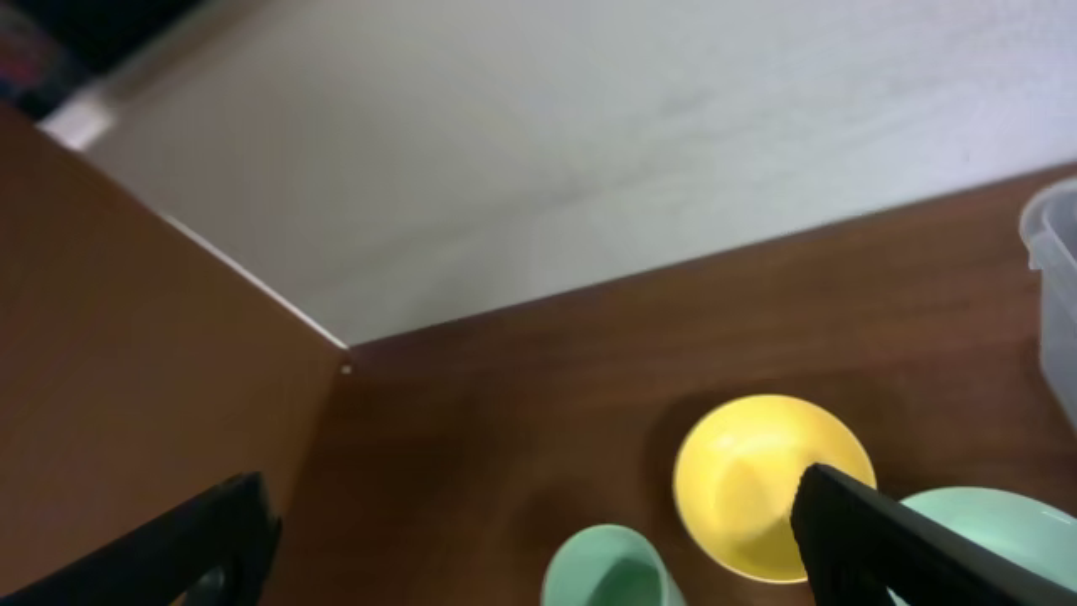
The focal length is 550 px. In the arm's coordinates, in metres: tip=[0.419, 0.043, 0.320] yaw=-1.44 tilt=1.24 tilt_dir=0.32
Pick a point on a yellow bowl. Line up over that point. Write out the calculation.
Yellow bowl: at (758, 440)
Spot straight below the gripper: below the image
Error right in the image ≈ 0.012 m
Error up in the image ≈ 0.156 m
Image right, in the arm's axes = (cos(yaw), sin(yaw)) = (cos(-1.44), sin(-1.44)) = (0.130, -0.991)
Image up, in the arm's axes = (-sin(yaw), cos(yaw)) = (0.991, 0.130)
Move = error right × image right + error up × image up = 0.012 × (0.130, -0.991) + 0.156 × (0.991, 0.130) = (0.156, 0.008) m
Target = tip + move = (0.419, 0.043) + (0.156, 0.008) = (0.575, 0.051) m
Distance to move = √(0.156² + 0.008²) = 0.156 m
Lined up before moving (within 0.02 m)? 0.156 ≥ 0.02, so no
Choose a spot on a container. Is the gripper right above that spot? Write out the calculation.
Container: at (1049, 217)
Spot straight below the gripper: below the image
Error right in the image ≈ 0.188 m
Error up in the image ≈ 0.178 m
Image right, in the arm's axes = (cos(yaw), sin(yaw)) = (cos(-1.44), sin(-1.44)) = (0.130, -0.991)
Image up, in the arm's axes = (-sin(yaw), cos(yaw)) = (0.991, 0.130)
Move = error right × image right + error up × image up = 0.188 × (0.130, -0.991) + 0.178 × (0.991, 0.130) = (0.201, -0.163) m
Target = tip + move = (0.419, 0.043) + (0.201, -0.163) = (0.620, -0.120) m
Distance to move = √(0.201² + (-0.163)²) = 0.259 m
Lined up (within 0.02 m)? 0.259 ≥ 0.02, so no
